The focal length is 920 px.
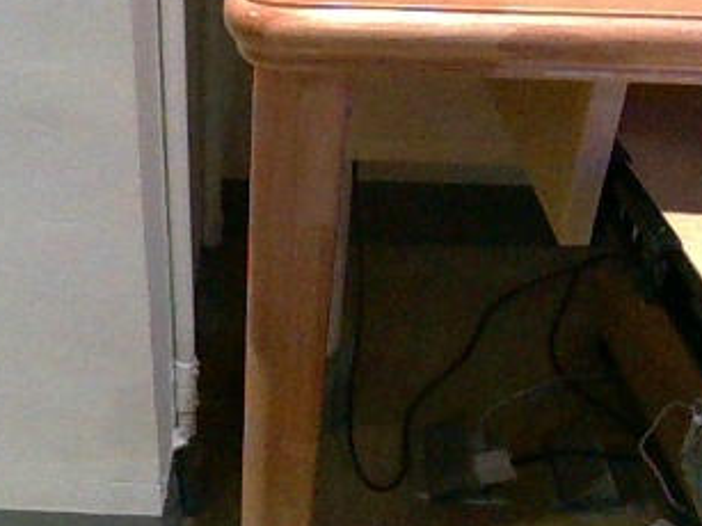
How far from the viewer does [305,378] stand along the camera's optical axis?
449 mm

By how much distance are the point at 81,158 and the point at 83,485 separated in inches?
14.38

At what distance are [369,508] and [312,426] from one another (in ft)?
2.17

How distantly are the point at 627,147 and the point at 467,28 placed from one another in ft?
0.37

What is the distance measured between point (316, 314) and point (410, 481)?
2.486ft

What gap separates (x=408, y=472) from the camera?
45.39 inches

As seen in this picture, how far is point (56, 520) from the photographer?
91.4 cm

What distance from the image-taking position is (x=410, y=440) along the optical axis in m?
1.21

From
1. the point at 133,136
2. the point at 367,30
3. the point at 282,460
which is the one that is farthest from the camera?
the point at 133,136

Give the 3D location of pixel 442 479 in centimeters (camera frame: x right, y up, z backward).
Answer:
(10.9, -26.4, -114.7)

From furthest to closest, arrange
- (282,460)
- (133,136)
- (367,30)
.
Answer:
(133,136), (282,460), (367,30)

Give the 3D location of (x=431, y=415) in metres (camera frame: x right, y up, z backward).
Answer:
(0.104, -0.202, -1.245)

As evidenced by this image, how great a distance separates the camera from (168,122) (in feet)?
2.47

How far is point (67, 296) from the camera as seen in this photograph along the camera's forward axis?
0.77m

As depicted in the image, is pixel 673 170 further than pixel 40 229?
No

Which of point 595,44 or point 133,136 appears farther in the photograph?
point 133,136

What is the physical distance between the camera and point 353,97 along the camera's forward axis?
1.213 feet

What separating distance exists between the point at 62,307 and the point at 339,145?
0.47 meters

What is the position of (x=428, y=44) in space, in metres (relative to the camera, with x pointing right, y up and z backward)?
(0.028, 0.080, -0.339)

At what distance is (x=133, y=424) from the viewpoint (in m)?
0.85

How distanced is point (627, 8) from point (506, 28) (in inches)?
1.88

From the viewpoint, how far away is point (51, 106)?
26.51 inches

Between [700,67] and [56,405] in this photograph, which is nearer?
[700,67]
